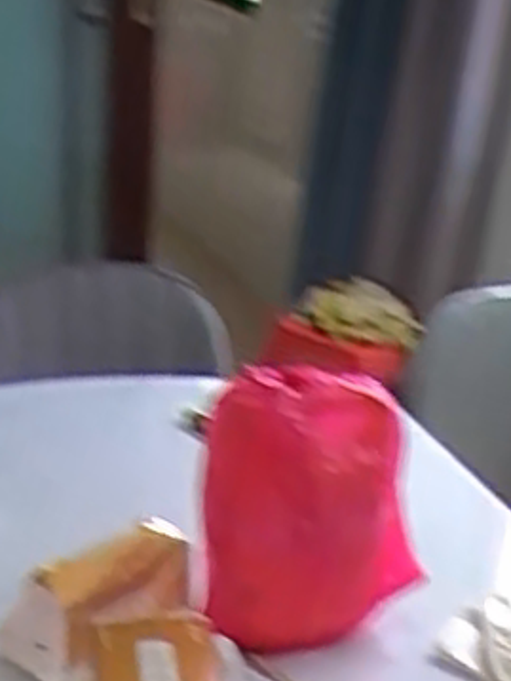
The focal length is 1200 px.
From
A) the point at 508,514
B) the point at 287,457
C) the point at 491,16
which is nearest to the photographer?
the point at 287,457

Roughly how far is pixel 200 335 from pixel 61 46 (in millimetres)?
1014

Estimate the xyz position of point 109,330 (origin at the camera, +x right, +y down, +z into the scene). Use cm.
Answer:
(-19.4, -1.2, 161.8)

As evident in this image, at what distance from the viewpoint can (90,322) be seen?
1614mm

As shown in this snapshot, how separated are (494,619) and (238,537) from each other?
26.0cm

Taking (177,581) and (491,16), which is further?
(491,16)

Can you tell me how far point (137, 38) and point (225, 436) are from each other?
1630 millimetres

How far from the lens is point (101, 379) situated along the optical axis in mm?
1474

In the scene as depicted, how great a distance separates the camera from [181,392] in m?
1.479

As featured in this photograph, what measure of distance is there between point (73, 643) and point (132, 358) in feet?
2.454

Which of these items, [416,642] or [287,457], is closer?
[287,457]

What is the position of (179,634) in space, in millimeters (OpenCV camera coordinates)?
(-57, 217, 873)

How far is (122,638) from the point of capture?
859 millimetres

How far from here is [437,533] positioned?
136.7 centimetres

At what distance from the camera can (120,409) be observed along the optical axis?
1473 mm

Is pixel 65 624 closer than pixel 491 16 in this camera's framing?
Yes

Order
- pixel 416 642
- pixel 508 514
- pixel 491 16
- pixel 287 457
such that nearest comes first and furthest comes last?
pixel 287 457 < pixel 416 642 < pixel 508 514 < pixel 491 16

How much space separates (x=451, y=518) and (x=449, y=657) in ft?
1.193

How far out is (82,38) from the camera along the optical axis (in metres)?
2.435

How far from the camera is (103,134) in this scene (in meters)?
2.487

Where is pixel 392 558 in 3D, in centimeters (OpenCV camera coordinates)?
(12.0, 19.0, 103.2)

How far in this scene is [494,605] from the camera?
1059 millimetres

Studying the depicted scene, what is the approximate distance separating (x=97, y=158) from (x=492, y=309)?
114.2cm
